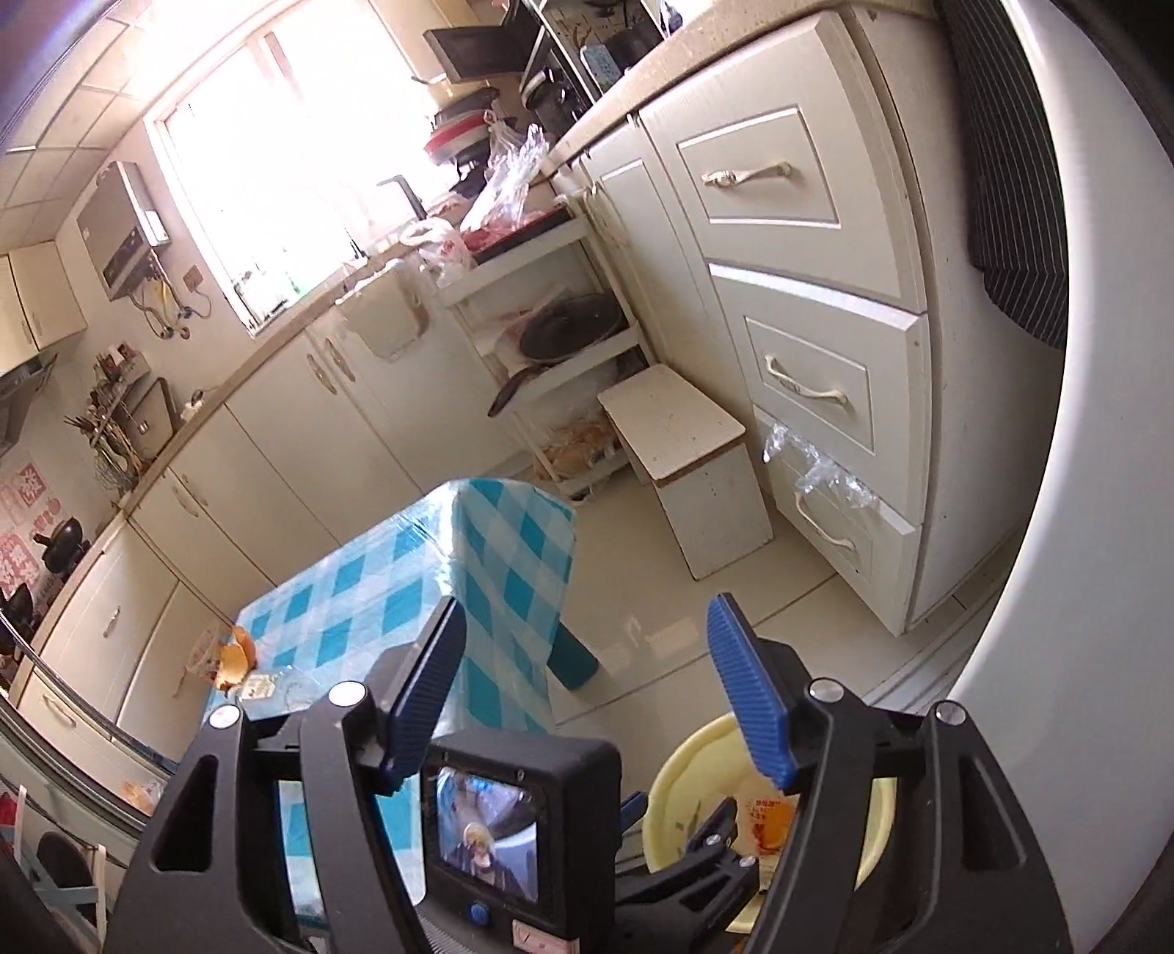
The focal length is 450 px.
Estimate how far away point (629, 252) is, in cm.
76.2
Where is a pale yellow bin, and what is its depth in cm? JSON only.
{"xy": [711, 766], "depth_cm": 37.2}
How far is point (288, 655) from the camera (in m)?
0.450
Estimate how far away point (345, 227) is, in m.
1.277
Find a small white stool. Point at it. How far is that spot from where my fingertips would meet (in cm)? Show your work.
Where the fingertips would meet: at (590, 616), depth: about 12.9 cm
Small white stool: at (687, 448), depth: about 69.6 cm
Forward = object depth - fingertip depth = 69.6 - 12.9 = 56.7 cm
Right of the fingertips: about 15.6 cm
Down from the fingertips: about -10.3 cm
Straight-line distance = sqrt(forward^2 + right^2 + down^2) = sqrt(56.7^2 + 15.6^2 + (-10.3)^2) = 59.7 cm
